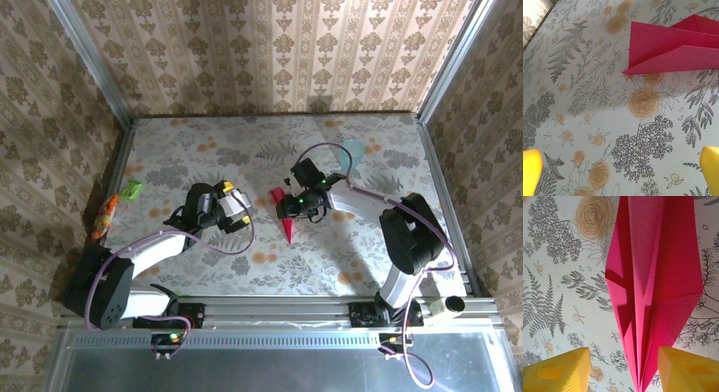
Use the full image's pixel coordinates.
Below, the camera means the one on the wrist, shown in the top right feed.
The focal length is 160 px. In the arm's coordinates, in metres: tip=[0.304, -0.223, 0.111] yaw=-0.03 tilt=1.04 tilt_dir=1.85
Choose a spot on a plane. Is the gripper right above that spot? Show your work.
Plane: pixel (677, 49)
Spot straight below the gripper: (662, 168)
Offset right in the picture ≈ 0.045 m
Offset up in the picture ≈ 0.104 m
Picture right, in the arm's axes = (cos(yaw), sin(yaw)) = (cos(-0.03), sin(-0.03)) = (1.000, -0.030)
Picture up, in the arm's axes = (-sin(yaw), cos(yaw)) = (0.030, 1.000)
Move = offset right · picture right + offset up · picture up = 0.045 · (1.000, -0.030) + 0.104 · (0.030, 1.000) = (0.048, 0.103) m
Goal = tip + move = (0.304, -0.223) + (0.048, 0.103) = (0.352, -0.120) m
Length of the move = √(0.048² + 0.103²) = 0.114 m
Lined up (within 0.02 m)? 0.114 ≥ 0.02, so no
